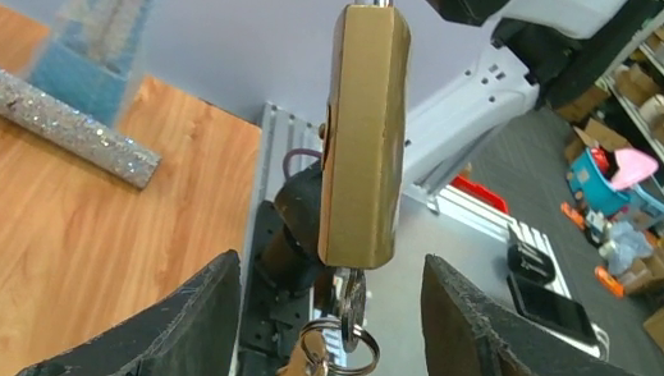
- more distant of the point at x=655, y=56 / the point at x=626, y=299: The point at x=655, y=56
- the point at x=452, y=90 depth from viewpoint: 0.51 meters
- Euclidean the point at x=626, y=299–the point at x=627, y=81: 2.41 meters
